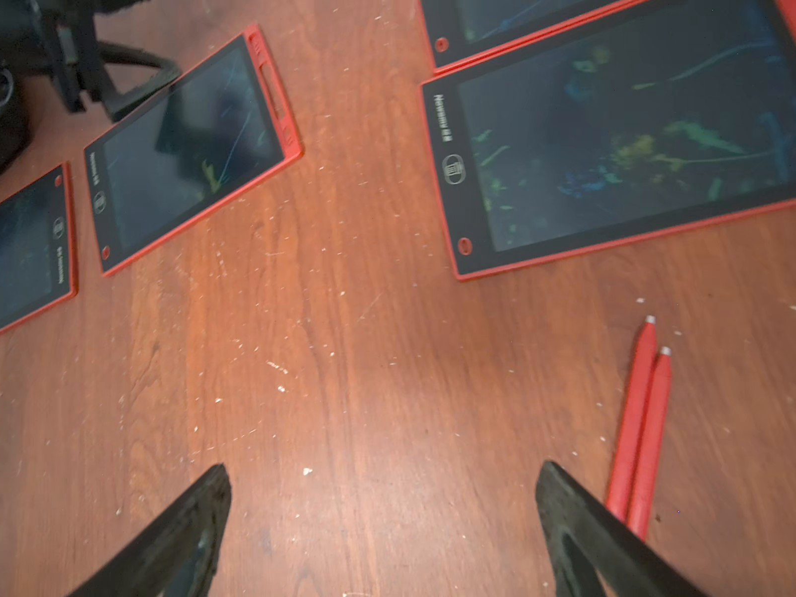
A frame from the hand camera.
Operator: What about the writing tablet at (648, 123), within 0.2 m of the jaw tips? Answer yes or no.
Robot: No.
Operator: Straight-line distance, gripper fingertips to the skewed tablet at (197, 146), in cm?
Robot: 32.0 cm.
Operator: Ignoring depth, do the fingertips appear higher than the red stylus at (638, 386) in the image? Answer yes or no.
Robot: No.
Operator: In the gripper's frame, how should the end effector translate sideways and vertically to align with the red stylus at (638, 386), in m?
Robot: Right: 0.135 m, down: 0.036 m.
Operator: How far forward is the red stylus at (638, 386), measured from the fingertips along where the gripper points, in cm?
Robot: 8.1 cm.
